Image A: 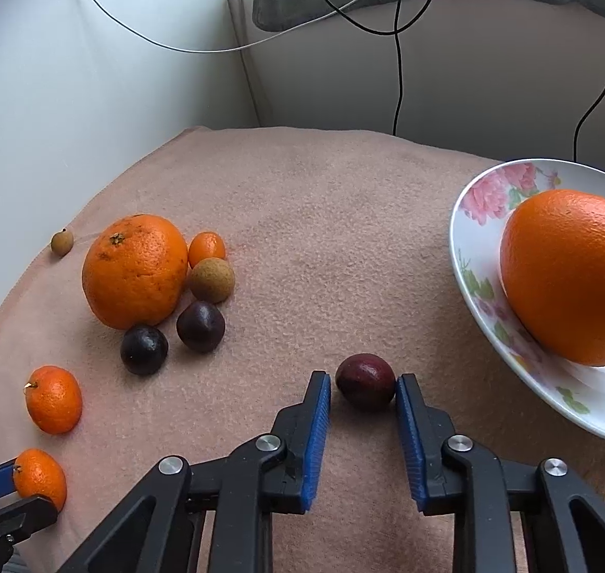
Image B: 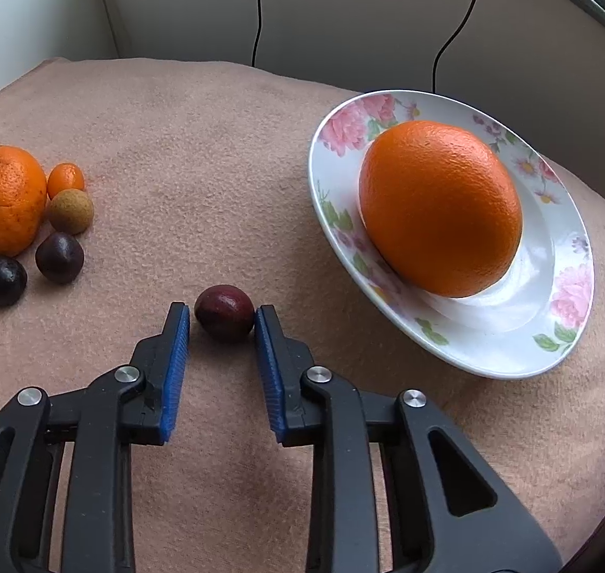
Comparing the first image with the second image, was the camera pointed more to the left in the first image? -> yes
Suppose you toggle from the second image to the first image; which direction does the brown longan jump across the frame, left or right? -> right
